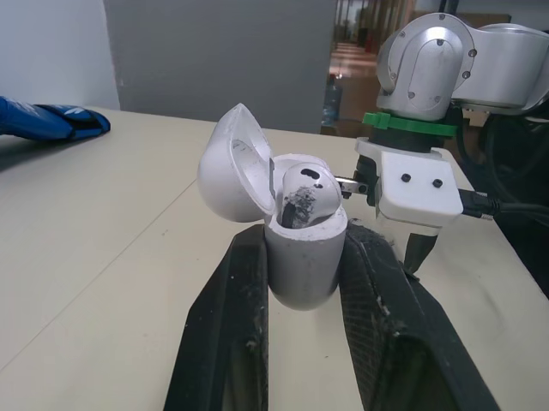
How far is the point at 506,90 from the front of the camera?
234 millimetres

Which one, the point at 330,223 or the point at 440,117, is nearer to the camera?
the point at 330,223

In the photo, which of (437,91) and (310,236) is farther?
(437,91)

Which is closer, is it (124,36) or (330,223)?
(330,223)

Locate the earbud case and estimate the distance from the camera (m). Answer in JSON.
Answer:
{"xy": [301, 260], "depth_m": 0.078}

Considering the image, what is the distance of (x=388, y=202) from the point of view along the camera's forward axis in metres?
0.208

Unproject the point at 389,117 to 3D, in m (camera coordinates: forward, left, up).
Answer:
(0.248, -0.083, 0.065)

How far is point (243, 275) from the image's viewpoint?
68 mm

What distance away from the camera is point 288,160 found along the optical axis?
0.297 feet

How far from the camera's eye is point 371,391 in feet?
0.220

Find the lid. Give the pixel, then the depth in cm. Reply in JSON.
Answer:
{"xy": [230, 168], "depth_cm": 7.6}

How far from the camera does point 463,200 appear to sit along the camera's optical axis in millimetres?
249

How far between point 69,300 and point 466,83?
344mm

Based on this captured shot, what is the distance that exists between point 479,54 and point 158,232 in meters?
0.322

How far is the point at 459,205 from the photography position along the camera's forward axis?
205mm

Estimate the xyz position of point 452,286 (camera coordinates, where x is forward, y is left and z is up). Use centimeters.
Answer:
(30.9, -16.3, -7.5)

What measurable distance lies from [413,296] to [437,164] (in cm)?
18.9

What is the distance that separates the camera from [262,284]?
0.220 feet
